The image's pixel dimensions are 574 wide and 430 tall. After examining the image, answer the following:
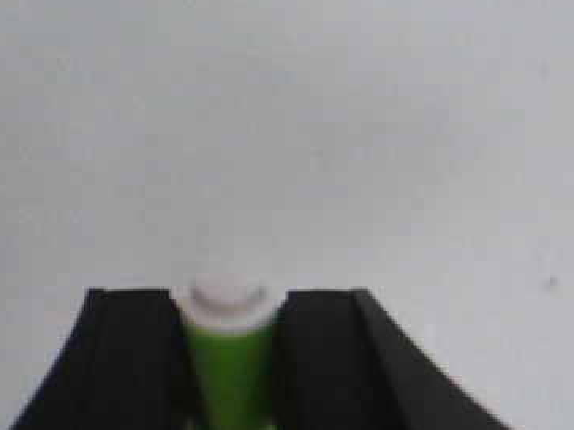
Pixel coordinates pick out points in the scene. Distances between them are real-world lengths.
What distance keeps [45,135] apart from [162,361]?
98 mm

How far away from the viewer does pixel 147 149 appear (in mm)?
179

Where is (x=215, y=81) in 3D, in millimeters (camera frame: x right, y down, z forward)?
(-16, -31, 178)

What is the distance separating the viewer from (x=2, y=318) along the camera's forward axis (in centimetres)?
18.2

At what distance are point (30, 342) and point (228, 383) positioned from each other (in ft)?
0.31

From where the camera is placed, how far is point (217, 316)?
0.10 m

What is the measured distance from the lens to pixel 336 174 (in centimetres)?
18.3

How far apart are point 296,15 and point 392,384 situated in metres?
0.11

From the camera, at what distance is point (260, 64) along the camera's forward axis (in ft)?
0.58

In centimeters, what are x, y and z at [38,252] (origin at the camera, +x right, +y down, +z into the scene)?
(-5.8, 0.9, 18.1)

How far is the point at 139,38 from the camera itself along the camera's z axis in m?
0.17

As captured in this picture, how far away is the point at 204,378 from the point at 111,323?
0.58 inches

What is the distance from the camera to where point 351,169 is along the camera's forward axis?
0.602 ft

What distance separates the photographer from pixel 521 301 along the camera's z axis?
0.626 ft

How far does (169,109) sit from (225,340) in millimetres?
87

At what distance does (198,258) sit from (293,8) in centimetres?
6.2

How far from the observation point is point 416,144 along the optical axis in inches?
7.23

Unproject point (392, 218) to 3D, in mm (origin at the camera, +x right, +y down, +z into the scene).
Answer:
(25, 1, 186)
